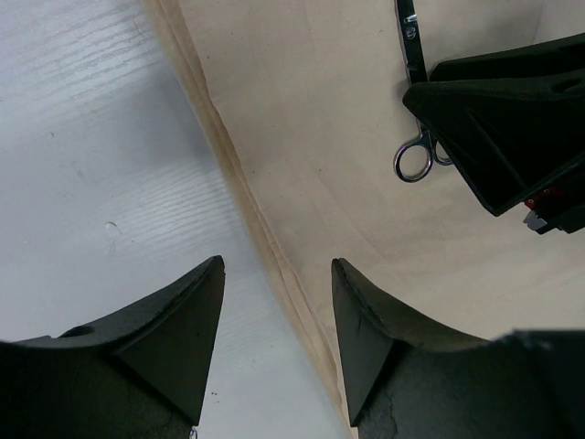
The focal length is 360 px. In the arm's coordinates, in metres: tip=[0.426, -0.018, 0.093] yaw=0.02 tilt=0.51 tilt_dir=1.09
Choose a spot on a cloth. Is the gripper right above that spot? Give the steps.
Cloth: at (295, 84)
Where the gripper would land: (251, 200)
Offset right in the picture ≈ 0.026 m
Offset up in the picture ≈ 0.064 m
Picture right, in the arm's axes = (cos(yaw), sin(yaw)) = (cos(0.02), sin(0.02)) = (1.000, 0.020)
Picture up, in the arm's axes = (-sin(yaw), cos(yaw)) = (-0.020, 1.000)
Move = offset right × picture right + offset up × picture up = 0.026 × (1.000, 0.020) + 0.064 × (-0.020, 1.000) = (0.025, 0.065) m
New position = tip + move = (0.426, -0.018) + (0.025, 0.065) = (0.451, 0.047) m
Distance to move = √(0.025² + 0.065²) = 0.070 m
Lined up (within 0.02 m)? 0.070 ≥ 0.02, so no
